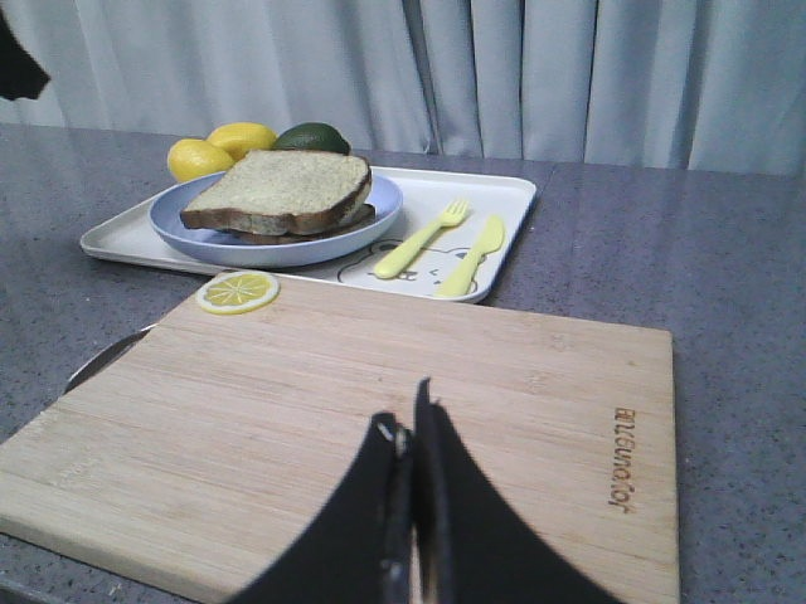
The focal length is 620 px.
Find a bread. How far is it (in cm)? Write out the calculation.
Location: (275, 191)
Edge pixels: (203, 191), (368, 194)
Size in pixels = √((368 - 203)² + (194 - 191)²) = 165 px
True size ≈ 14.2 cm
Distance = focal length × true size / size in pixels = 620 × 14.2 / 165 = 53.4 cm
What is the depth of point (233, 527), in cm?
27.3
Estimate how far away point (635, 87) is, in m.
0.668
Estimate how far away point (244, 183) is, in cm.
52.7
